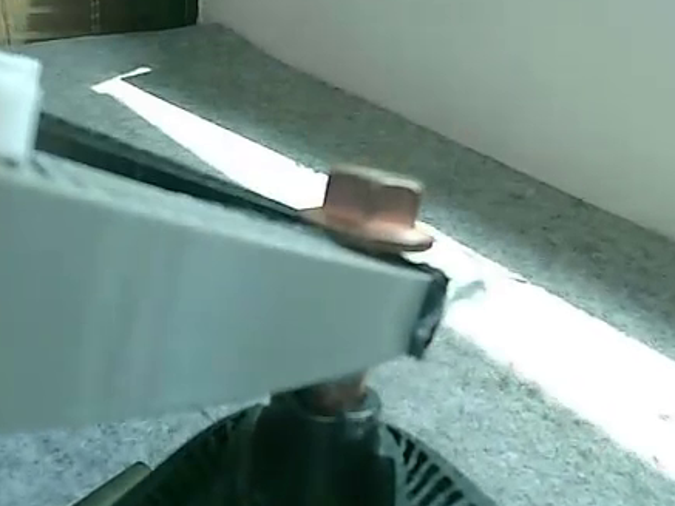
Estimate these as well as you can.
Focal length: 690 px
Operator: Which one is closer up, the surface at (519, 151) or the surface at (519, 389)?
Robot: The surface at (519, 389).
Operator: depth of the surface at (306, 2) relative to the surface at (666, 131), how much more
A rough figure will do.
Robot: 197 mm.
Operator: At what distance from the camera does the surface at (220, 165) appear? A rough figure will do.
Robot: 476 mm.
